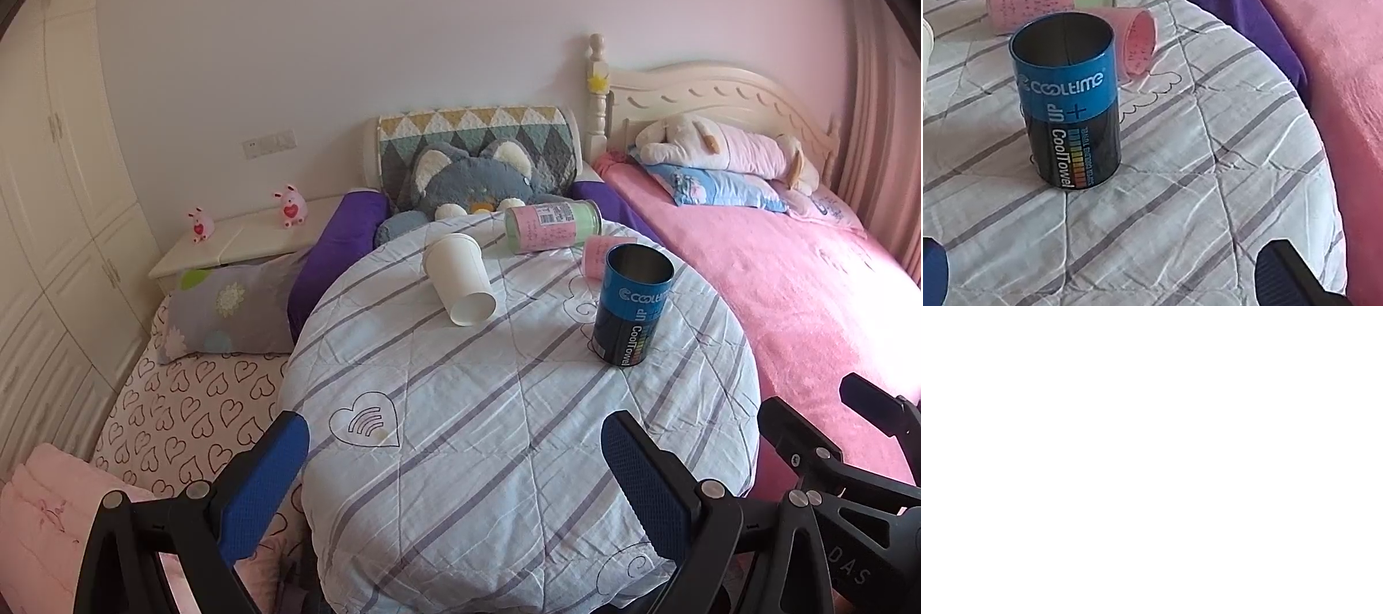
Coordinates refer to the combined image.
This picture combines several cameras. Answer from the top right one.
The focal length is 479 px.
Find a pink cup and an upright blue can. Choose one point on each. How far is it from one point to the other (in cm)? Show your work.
Pink cup: pixel (1135, 46), depth ≈ 42.6 cm
Upright blue can: pixel (1069, 103), depth ≈ 28.5 cm
Gap across the image ≈ 7.7 cm
Depth gap = 42.6 − 28.5 = 14.1 cm
Distance = √(gap across the image² + depth gap²) = √(7.7² + 14.1²) = 16.1 cm
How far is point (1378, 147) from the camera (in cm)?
58.1
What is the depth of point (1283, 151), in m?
0.358
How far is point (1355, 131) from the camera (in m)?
0.617
